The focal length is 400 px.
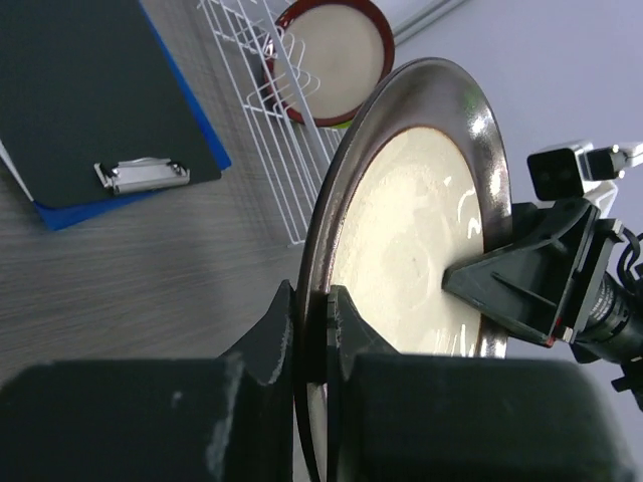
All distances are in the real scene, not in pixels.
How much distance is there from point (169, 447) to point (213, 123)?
19.64 inches

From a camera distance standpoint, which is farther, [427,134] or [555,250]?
[555,250]

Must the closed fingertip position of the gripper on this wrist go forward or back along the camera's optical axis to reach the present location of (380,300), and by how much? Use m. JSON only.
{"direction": "forward", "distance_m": 0.034}

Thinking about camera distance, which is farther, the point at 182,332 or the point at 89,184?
the point at 182,332

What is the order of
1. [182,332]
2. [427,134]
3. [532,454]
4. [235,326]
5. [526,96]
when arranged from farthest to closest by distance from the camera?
[526,96] → [235,326] → [182,332] → [427,134] → [532,454]

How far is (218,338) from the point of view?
0.377 metres

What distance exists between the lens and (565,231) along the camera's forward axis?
248 millimetres

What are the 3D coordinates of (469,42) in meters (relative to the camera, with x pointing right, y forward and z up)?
(0.293, 0.779, 0.400)

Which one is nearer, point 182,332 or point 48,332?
point 48,332

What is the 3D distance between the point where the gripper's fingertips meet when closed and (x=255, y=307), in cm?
29.7

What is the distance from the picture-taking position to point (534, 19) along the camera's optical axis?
2.366 ft

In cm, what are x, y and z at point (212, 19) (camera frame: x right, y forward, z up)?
(-16.0, 56.7, 32.4)

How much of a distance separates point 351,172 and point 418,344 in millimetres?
124

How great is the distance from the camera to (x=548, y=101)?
0.718 metres

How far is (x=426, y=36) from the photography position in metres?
0.820

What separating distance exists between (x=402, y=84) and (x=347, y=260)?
0.072m

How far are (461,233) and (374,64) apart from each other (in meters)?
0.419

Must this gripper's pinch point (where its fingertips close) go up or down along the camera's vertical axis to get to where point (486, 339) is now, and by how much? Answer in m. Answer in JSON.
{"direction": "down", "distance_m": 0.046}

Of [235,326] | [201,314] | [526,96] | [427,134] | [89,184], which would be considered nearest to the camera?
[427,134]

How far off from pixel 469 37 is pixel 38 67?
0.749m

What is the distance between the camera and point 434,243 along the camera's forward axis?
21.7 centimetres

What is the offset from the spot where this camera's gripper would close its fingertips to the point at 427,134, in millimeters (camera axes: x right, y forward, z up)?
(54, 41, 71)

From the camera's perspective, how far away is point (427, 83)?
0.558ft

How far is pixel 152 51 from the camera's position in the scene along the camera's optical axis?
0.434m

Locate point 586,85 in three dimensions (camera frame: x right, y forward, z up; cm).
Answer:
(46.5, 68.8, 27.8)

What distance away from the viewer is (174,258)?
367mm

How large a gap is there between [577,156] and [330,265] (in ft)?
0.848
